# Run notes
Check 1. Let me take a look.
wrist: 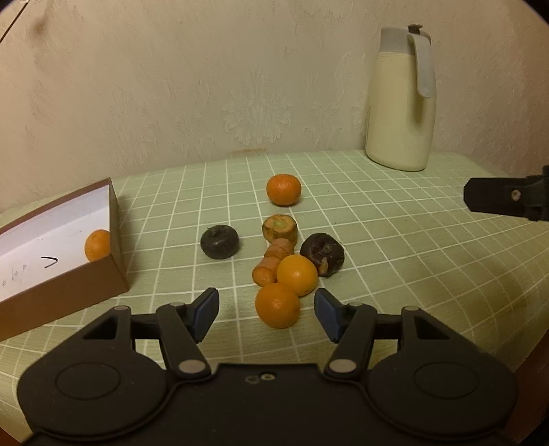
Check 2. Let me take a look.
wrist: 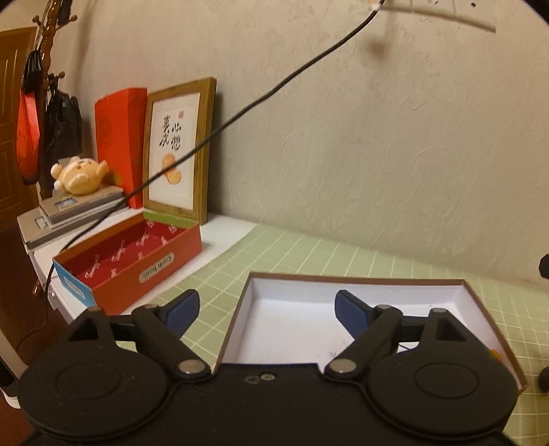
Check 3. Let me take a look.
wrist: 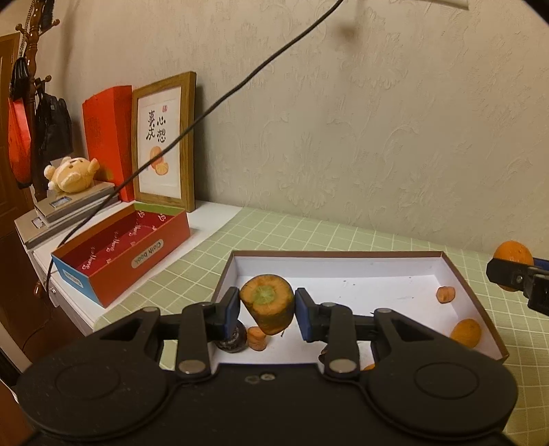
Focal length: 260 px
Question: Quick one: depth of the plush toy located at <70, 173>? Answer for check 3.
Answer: About 0.584 m.

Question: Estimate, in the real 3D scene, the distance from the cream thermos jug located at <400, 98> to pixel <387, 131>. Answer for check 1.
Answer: About 0.066 m.

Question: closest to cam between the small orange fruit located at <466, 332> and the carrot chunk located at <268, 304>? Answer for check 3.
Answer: The carrot chunk.

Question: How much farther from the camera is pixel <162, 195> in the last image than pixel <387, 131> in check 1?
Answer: 0.252 m.

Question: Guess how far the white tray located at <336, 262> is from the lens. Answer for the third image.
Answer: About 0.357 m.

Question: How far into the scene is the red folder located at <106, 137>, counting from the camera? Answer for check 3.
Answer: About 0.635 m.

